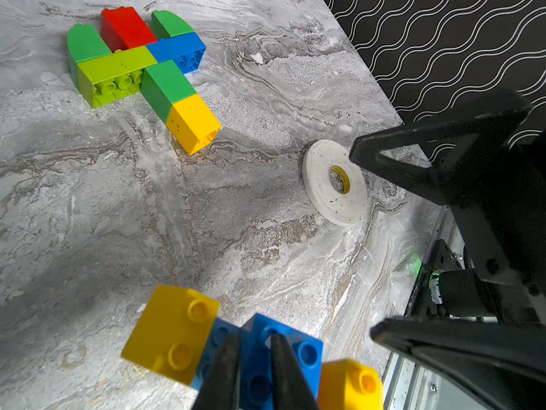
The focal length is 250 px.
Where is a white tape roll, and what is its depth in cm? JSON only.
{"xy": [342, 207], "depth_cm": 34.4}
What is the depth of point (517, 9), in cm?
40.8
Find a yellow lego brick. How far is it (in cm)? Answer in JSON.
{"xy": [164, 346], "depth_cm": 9.8}
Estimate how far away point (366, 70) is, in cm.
53.8
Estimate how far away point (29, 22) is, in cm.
21.9
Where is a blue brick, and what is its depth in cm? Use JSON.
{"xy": [182, 48], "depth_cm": 25.7}
